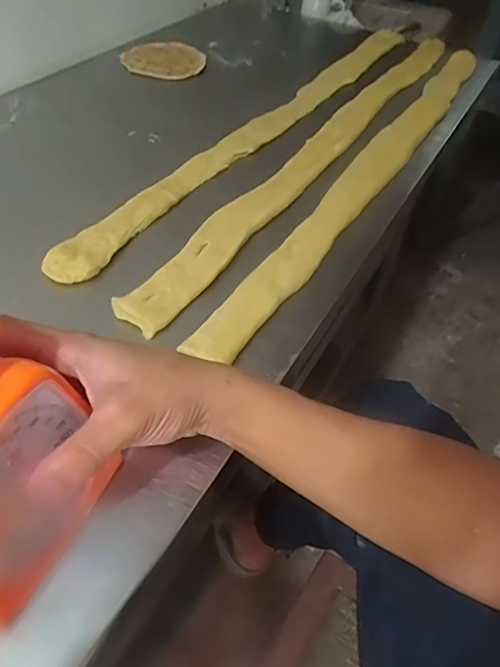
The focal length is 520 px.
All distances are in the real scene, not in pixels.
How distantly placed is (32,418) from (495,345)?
1.569 meters

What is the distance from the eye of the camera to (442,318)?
1.613m

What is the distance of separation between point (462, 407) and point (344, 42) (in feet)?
3.183

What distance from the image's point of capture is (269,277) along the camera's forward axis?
497 mm

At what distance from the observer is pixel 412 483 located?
0.342 metres

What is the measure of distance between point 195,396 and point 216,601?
2.554 ft

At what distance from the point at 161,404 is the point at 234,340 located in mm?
151

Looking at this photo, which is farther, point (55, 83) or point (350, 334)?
point (350, 334)

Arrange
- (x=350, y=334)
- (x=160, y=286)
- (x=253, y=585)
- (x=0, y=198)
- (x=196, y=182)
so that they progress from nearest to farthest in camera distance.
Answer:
1. (x=160, y=286)
2. (x=196, y=182)
3. (x=0, y=198)
4. (x=253, y=585)
5. (x=350, y=334)

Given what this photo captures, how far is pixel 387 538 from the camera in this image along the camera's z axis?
35.7cm

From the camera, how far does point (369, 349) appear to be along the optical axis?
4.965 ft

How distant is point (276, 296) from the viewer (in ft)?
1.580

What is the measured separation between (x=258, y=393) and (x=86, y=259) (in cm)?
25.3

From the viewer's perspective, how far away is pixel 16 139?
0.684 metres

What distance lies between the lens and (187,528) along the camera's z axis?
97.3 cm

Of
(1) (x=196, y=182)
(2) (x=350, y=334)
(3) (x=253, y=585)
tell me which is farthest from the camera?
(2) (x=350, y=334)

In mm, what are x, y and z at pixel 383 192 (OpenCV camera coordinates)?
(162, -172, 630)

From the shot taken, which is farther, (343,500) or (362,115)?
(362,115)

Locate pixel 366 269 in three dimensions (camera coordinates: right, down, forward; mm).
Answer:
(337, -187, 1503)

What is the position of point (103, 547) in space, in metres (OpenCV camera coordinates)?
(-0.094, 0.138, 0.334)

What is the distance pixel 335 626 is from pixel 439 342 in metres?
1.111

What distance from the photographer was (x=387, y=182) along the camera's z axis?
63.3cm
